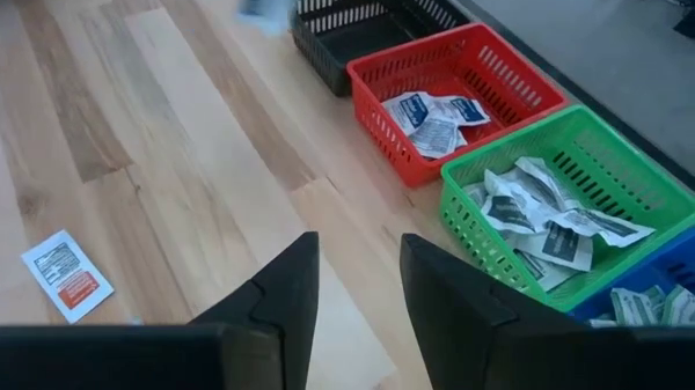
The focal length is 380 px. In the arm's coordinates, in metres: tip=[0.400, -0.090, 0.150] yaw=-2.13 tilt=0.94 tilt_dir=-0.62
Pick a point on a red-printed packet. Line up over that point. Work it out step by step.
Red-printed packet: pixel (71, 279)
Going straight down, the gripper lands at: (320, 346)
Error right in the image ≈ -0.168 m
Error up in the image ≈ 0.037 m
Image right, in the arm's axes = (cos(yaw), sin(yaw)) = (cos(-2.13), sin(-2.13)) = (-0.531, -0.848)
Image up, in the arm's axes = (-sin(yaw), cos(yaw)) = (0.848, -0.531)
Move = error right · image right + error up · image up = -0.168 · (-0.531, -0.848) + 0.037 · (0.848, -0.531) = (0.121, 0.123) m
Target = tip + move = (0.400, -0.090) + (0.121, 0.123) = (0.521, 0.033) m
Distance to move = √(0.121² + 0.123²) = 0.173 m
Lined up already (within 0.02 m)? 0.173 ≥ 0.02, so no
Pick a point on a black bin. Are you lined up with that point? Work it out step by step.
Black bin: pixel (364, 13)
Going straight down, the gripper lands at: (320, 346)
Error right in the image ≈ 0.043 m
Error up in the image ≈ 0.338 m
Image right, in the arm's axes = (cos(yaw), sin(yaw)) = (cos(-2.13), sin(-2.13)) = (-0.531, -0.848)
Image up, in the arm's axes = (-sin(yaw), cos(yaw)) = (0.848, -0.531)
Move = error right · image right + error up · image up = 0.043 · (-0.531, -0.848) + 0.338 · (0.848, -0.531) = (0.264, -0.216) m
Target = tip + move = (0.400, -0.090) + (0.264, -0.216) = (0.664, -0.306) m
Distance to move = √(0.264² + (-0.216)²) = 0.341 m
Lined up (within 0.02 m)? 0.341 ≥ 0.02, so no
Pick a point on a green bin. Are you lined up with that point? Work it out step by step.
Green bin: pixel (621, 185)
Going straight down, the gripper lands at: (320, 346)
Error right in the image ≈ 0.235 m
Error up in the image ≈ 0.115 m
Image right, in the arm's axes = (cos(yaw), sin(yaw)) = (cos(-2.13), sin(-2.13)) = (-0.531, -0.848)
Image up, in the arm's axes = (-sin(yaw), cos(yaw)) = (0.848, -0.531)
Move = error right · image right + error up · image up = 0.235 · (-0.531, -0.848) + 0.115 · (0.848, -0.531) = (-0.027, -0.260) m
Target = tip + move = (0.400, -0.090) + (-0.027, -0.260) = (0.373, -0.350) m
Distance to move = √((-0.027)² + (-0.260)²) = 0.261 m
Lined up (within 0.02 m)? 0.261 ≥ 0.02, so no
